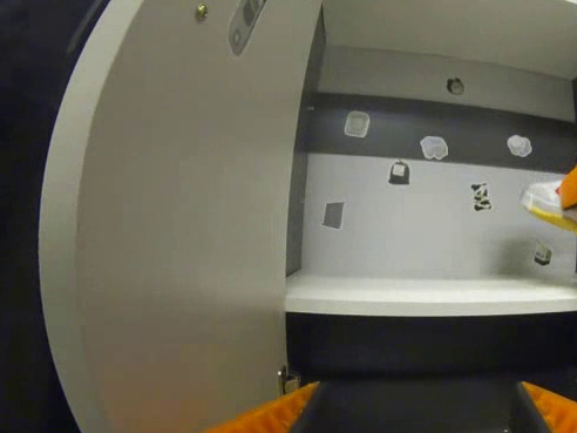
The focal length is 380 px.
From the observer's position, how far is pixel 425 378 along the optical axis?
48.3 centimetres

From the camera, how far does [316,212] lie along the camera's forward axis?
1.943 ft

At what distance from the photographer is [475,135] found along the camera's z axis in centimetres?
54.3

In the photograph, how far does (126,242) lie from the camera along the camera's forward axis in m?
0.099

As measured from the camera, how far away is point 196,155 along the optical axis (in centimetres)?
14.0

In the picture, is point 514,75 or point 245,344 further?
point 514,75

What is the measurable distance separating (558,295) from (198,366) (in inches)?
13.13

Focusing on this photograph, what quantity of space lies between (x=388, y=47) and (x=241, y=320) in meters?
0.580

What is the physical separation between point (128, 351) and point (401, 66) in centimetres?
62.9

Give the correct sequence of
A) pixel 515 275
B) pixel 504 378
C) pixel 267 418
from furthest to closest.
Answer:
1. pixel 515 275
2. pixel 504 378
3. pixel 267 418

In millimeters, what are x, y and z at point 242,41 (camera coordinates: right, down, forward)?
(-29, -91, 160)

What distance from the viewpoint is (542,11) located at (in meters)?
0.361

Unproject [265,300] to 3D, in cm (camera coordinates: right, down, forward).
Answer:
(-1.8, 6.4, 25.1)

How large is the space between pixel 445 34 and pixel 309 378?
64.7cm

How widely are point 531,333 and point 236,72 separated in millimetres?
585

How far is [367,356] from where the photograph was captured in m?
0.536

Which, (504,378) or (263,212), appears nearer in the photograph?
(263,212)

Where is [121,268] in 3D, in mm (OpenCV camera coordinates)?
(-48, 15, 96)

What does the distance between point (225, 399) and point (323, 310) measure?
0.151 metres

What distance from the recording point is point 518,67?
53.3 cm

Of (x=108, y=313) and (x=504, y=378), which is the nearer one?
(x=108, y=313)

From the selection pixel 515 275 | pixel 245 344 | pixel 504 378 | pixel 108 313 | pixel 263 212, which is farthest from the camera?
pixel 515 275

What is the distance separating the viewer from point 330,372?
1.763 ft
